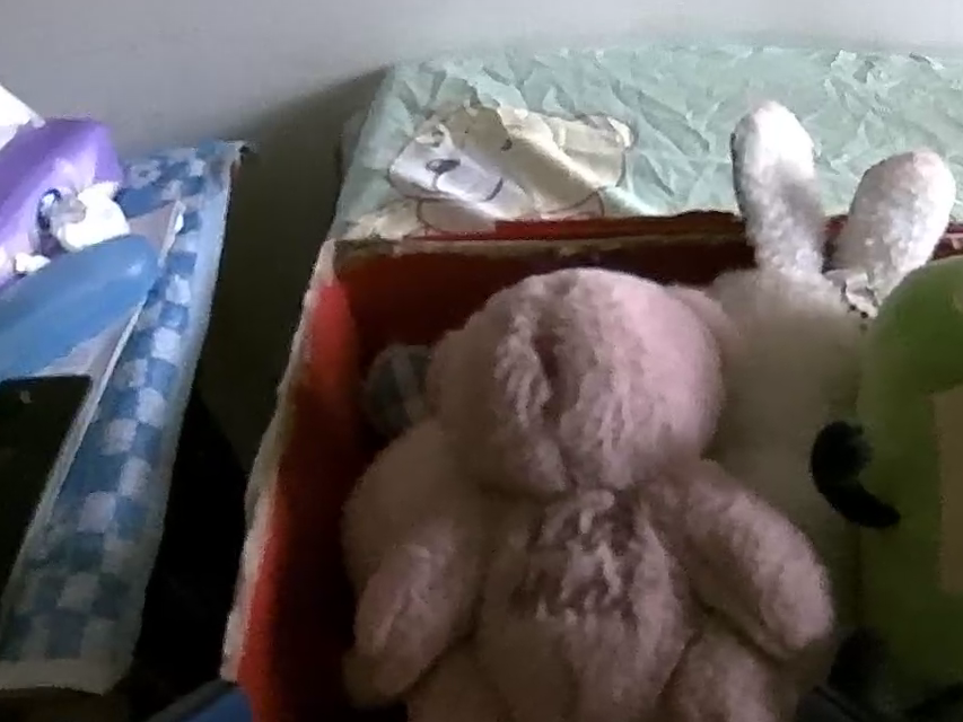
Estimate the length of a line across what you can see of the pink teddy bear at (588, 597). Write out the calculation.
Actual size: about 9.7 cm
Edges: (358, 597), (829, 597)
Apparent size = 829 - 358 = 471 px
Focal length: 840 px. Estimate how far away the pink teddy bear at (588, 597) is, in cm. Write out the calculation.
Depth = focal length * actual size / apparent size = 840 * 9.7 / 471 = 17.3 cm
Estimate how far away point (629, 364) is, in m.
0.161
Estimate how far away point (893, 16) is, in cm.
53.6
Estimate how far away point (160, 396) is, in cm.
40.9
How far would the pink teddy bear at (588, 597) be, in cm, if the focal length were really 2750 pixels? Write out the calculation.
Depth = focal length * actual size / apparent size = 2750 * 9.7 / 471 = 56.6 cm
